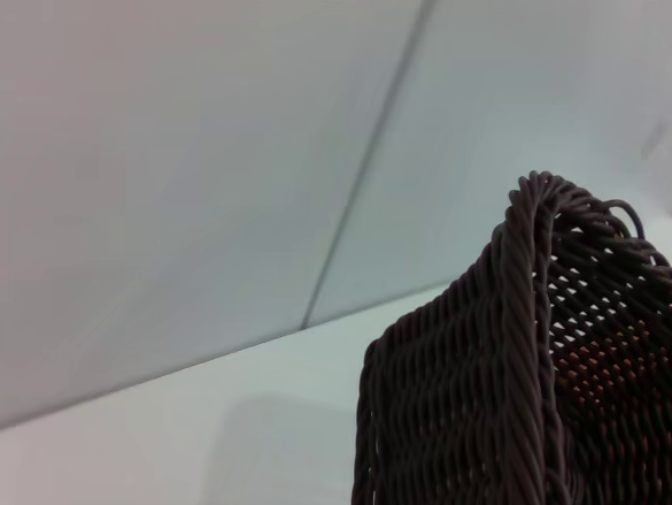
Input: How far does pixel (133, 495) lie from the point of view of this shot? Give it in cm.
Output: approx. 45 cm
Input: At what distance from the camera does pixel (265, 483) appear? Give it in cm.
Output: approx. 48 cm
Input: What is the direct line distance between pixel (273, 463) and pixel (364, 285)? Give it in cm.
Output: approx. 19 cm
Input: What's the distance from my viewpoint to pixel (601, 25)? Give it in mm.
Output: approx. 540 mm
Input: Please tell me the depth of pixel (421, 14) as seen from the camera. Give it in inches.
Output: approx. 17 in
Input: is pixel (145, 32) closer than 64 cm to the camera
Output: yes
